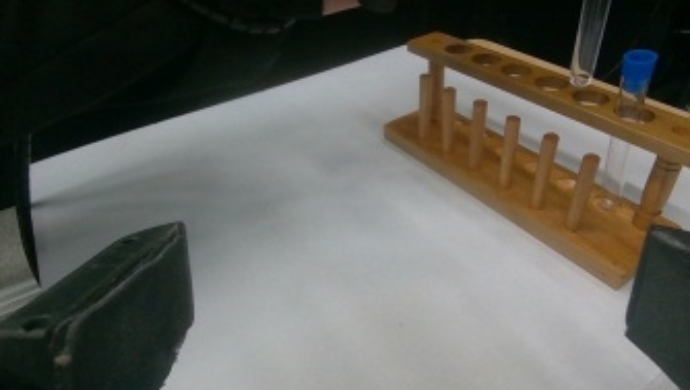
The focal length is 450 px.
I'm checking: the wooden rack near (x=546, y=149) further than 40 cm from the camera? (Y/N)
N.

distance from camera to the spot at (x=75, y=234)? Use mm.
Estimated at 363 mm.

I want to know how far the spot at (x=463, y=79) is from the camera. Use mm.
I'd estimate 515 mm.

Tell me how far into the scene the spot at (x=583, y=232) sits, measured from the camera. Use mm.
Looks like 289 mm.

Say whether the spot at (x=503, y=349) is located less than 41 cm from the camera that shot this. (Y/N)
Y.

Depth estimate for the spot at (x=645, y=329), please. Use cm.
Estimated at 7.9 cm.

